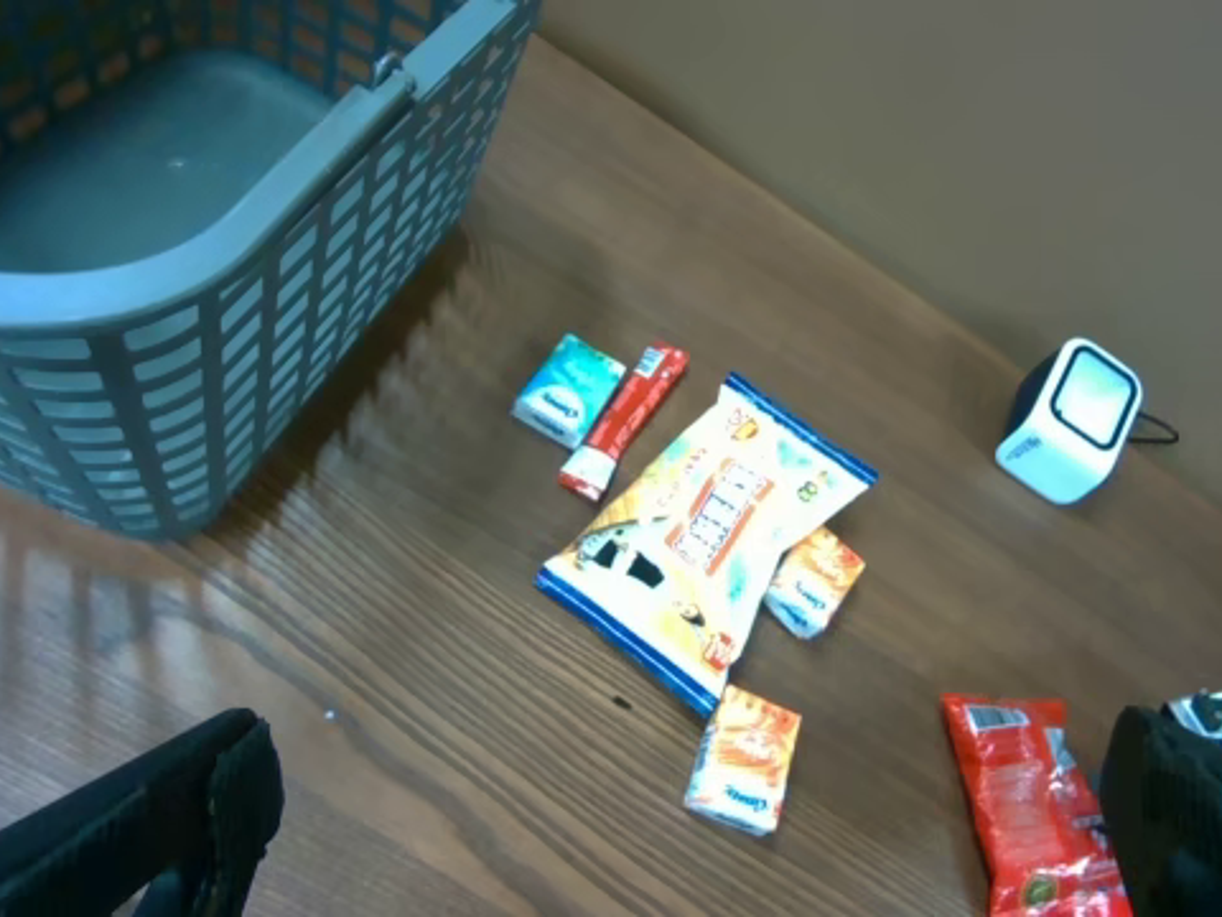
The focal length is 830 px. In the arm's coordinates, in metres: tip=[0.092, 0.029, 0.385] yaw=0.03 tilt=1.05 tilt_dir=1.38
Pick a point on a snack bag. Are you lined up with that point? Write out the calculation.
Snack bag: at (665, 571)
Spot straight below the gripper: (394, 908)
Gap right in the picture: about 0.131 m
Gap up in the picture: about 0.197 m
Picture right, in the arm's axes = (cos(yaw), sin(yaw)) = (cos(0.03), sin(0.03)) = (1.000, 0.030)
Picture up, in the arm's axes = (-sin(yaw), cos(yaw)) = (-0.030, 1.000)
Move = gap right * picture right + gap up * picture up = 0.131 * (1.000, 0.030) + 0.197 * (-0.030, 1.000) = (0.125, 0.201) m
New position = tip + move = (0.092, 0.029) + (0.125, 0.201) = (0.217, 0.230) m
Length of the move = sqrt(0.125^2 + 0.201^2) = 0.237 m
Lined up (within 0.02 m)? 0.237 >= 0.02, so no
